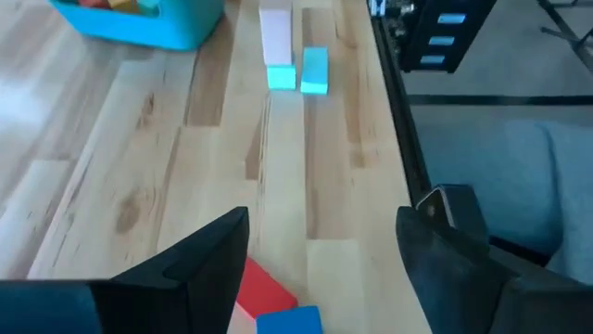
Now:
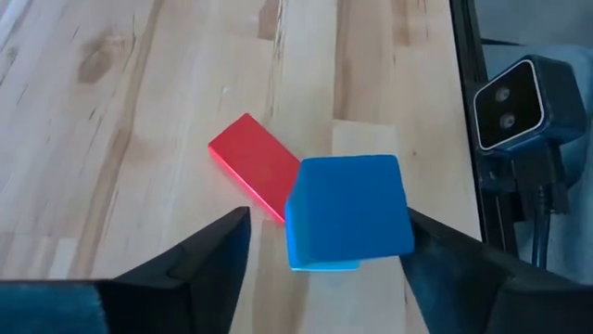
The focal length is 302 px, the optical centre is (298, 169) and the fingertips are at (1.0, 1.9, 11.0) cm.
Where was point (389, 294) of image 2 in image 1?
out of view
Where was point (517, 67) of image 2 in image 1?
[434, 192]
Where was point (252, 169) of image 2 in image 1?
[242, 294]
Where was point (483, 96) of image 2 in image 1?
[421, 209]
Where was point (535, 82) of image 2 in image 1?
[444, 206]
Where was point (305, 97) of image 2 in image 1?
[283, 224]
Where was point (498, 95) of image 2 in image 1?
[429, 210]
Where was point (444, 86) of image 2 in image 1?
[395, 198]
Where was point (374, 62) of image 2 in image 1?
[337, 186]
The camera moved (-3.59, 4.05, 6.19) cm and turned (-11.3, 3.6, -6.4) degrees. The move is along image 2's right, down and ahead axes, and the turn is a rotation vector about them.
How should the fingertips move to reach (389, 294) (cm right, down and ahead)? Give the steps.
In image 1: out of view, so can't triangulate
Estimated depth ≈ 16.6 cm
Right of the camera = (x − centre x) × depth / focal length = (389 − 298) × 16.6 / 302 = 5.0 cm
Down from the camera = (y − centre y) × depth / focal length = (294 − 169) × 16.6 / 302 = 6.9 cm
From the fingertips = (right, down, depth) − fingertips = (5.0, 6.9, 16.6) − (1.0, 1.9, 11.0) = (4.0, 5.0, 5.6) cm
Is that point where the fingertips would close? no
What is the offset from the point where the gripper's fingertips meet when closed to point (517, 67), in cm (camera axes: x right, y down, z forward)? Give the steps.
In image 1: (434, 192)
Lens distortion: small
Without the rotation = (434, 192) rotated by (11.3, -3.6, 6.4) degrees = (412, 146)
Parallax in x = 412 − 517 = -105 px
Pixels from centre = 412 − 298 = 114 px
Depth = (focal length × move right − pixels from centre × move ahead) / parallax = (302 × (-3.59) − 114 × 6.19) / (-105) = (-1084.18 − 705.66) / (-105) = -1789.84 / (-105) = 17.0 cm
Right of the camera ≈ 12.5 cm
Down from the camera ≈ -5.8 cm
From the fingertips = (right, down, depth) − fingertips = (12.5, -5.8, 17.0) − (1.0, 1.9, 11.0) = (11.5, -7.7, 6.0) cm
Is that point where the fingertips would close? no
